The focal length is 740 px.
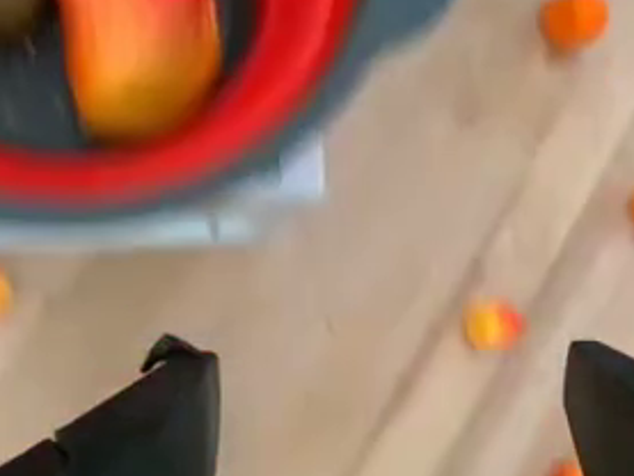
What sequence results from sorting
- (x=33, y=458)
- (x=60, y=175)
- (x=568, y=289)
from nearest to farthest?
(x=33, y=458) < (x=60, y=175) < (x=568, y=289)

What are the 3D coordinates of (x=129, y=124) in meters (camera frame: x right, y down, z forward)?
(-0.061, -0.037, 0.240)

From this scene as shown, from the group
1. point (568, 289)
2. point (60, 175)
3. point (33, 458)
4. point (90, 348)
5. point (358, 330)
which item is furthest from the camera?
point (568, 289)

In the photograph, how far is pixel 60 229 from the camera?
0.622 feet

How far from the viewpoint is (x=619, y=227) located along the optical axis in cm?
49.8

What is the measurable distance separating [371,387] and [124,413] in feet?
1.19

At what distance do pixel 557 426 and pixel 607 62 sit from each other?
25.1 cm

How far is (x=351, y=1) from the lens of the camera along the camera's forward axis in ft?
0.76

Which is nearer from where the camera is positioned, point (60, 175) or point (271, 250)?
point (60, 175)

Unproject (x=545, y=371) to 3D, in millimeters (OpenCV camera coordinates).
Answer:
(145, 85, 468)

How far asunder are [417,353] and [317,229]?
0.10m

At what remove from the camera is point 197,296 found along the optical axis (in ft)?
1.35

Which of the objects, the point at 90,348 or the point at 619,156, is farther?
the point at 619,156

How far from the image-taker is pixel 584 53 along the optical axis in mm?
510

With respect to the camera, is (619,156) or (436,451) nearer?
(436,451)

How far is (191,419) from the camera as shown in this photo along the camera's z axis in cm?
8.8

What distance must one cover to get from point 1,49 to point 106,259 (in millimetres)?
171

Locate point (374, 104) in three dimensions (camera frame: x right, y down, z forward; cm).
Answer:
(3.5, -8.3, 45.9)

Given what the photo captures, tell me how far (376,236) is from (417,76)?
0.353ft

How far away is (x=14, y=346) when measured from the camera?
0.38m

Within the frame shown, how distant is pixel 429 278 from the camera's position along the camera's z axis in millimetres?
454

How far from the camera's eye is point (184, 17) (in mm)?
236

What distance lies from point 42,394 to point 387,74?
0.27 m
